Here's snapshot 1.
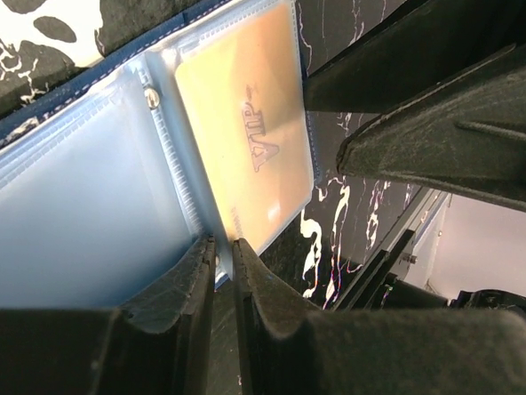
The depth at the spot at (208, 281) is 117 mm.
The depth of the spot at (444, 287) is 713 mm.
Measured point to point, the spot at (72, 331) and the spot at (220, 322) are 157 mm apart.
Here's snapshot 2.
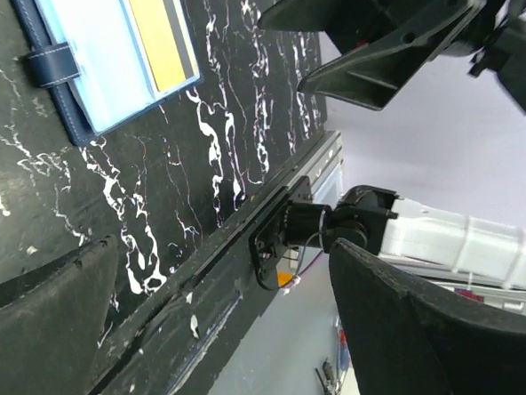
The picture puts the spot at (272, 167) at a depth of 534 mm.
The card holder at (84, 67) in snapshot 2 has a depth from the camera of 238 mm.
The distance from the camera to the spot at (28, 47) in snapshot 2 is 219 mm.
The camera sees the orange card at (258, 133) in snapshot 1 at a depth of 141 mm.
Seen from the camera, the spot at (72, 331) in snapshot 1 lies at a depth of 31 mm.
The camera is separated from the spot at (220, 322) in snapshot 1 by 181 mm.
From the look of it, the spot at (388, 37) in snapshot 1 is 146 mm from the camera.
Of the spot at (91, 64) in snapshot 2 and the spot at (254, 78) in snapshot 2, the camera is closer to the spot at (91, 64) in snapshot 2.
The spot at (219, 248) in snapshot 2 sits 422 mm from the camera.
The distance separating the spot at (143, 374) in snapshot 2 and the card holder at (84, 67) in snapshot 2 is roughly 256 mm.
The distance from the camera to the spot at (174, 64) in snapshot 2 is 322 mm.
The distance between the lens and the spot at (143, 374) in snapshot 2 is 327 mm.
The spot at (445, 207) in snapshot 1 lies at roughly 631 mm from the camera.
